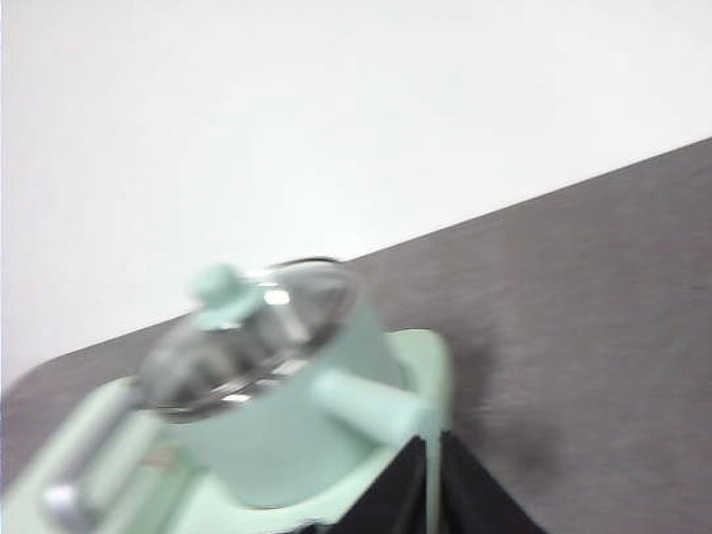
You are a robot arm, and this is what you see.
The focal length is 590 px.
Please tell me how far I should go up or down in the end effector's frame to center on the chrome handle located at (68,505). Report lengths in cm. 16 down
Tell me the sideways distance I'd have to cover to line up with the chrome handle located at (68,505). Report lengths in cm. 22 to the left
